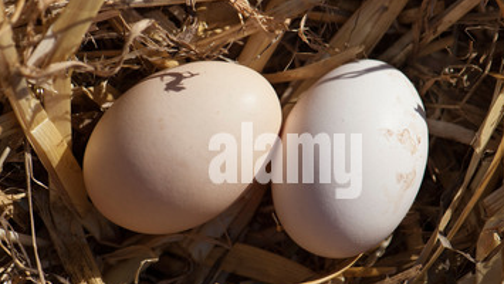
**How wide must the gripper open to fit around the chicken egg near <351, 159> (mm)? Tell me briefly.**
Just about 40 millimeters.

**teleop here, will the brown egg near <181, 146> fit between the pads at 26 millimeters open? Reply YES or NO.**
NO

